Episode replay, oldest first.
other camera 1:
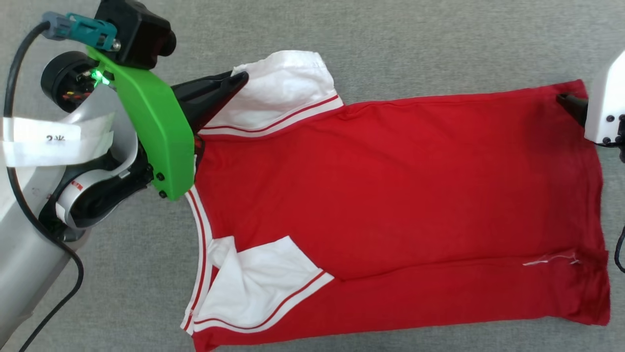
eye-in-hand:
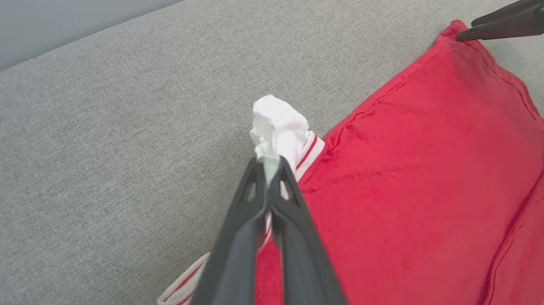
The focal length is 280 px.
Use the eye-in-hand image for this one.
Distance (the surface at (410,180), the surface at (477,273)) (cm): 9.8
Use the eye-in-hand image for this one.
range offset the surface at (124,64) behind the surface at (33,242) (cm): 6.8
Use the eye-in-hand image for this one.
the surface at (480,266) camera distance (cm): 25.0
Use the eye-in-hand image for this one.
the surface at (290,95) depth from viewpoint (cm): 26.0
